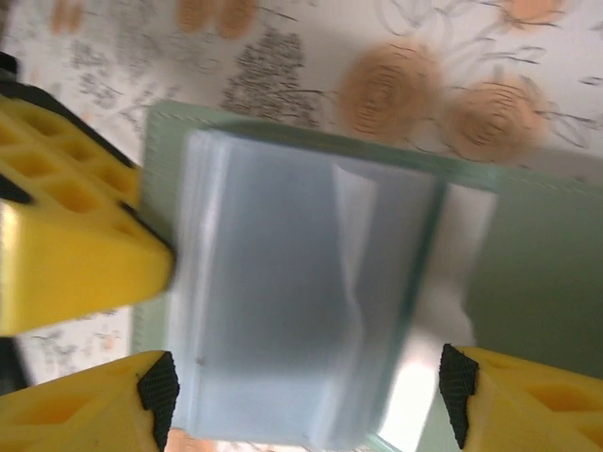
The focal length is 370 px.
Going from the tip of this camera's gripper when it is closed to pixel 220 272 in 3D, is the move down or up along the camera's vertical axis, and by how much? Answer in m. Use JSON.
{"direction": "up", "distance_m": 0.024}

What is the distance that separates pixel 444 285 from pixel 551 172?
46mm

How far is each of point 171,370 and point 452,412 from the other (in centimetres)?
6.9

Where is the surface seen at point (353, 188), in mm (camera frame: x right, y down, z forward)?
(13, -10, 99)

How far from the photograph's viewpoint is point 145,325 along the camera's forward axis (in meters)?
0.108

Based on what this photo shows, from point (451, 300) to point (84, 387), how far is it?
0.101 metres

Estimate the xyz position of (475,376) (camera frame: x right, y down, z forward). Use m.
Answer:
(0.036, 0.032, 0.077)

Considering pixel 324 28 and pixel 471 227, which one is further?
pixel 324 28

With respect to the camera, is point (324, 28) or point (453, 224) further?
point (324, 28)

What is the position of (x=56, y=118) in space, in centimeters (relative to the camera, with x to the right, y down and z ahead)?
(-7.5, -3.2, 11.0)

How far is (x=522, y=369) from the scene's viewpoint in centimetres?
7.5

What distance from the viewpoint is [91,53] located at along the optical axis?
0.294 m

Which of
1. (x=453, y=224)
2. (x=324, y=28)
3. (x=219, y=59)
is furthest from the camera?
(x=219, y=59)

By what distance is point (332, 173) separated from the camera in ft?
0.316

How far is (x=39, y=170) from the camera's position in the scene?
0.091 meters

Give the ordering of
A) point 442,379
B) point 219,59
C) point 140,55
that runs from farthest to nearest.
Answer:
1. point 140,55
2. point 219,59
3. point 442,379

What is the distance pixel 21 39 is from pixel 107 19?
201 millimetres

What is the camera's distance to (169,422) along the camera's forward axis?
0.088 m

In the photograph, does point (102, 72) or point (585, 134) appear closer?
point (585, 134)

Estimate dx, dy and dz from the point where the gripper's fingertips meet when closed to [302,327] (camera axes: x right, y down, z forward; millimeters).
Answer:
(-2, -7, 11)

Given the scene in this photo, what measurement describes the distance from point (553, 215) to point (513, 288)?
2.3cm

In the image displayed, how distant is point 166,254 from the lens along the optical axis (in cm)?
9.7

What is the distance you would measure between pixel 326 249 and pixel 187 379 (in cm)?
5.4

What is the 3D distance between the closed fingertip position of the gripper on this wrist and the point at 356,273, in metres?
0.029

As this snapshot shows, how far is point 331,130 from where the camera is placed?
0.507 feet

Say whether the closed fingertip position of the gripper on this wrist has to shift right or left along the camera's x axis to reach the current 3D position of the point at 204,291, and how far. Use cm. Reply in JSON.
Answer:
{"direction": "left", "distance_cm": 2.7}

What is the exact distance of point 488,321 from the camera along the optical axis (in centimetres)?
10.9
